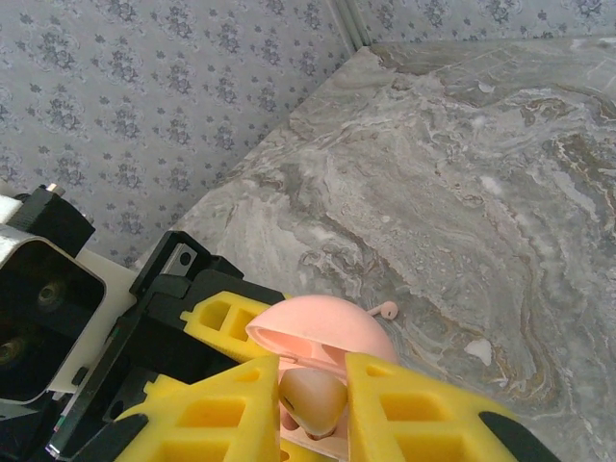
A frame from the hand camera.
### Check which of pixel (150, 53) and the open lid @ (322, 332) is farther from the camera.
Pixel (150, 53).

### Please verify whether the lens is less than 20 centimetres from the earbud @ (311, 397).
Yes.

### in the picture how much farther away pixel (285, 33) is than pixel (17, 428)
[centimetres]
36.8 centimetres.

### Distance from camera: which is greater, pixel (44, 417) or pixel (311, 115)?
Pixel (311, 115).

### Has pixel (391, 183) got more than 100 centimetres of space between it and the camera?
No.

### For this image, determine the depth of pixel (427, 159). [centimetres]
45.8 centimetres.

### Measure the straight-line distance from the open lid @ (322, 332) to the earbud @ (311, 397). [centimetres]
1.7 centimetres.

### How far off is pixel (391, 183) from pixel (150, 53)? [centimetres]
44.2 centimetres.

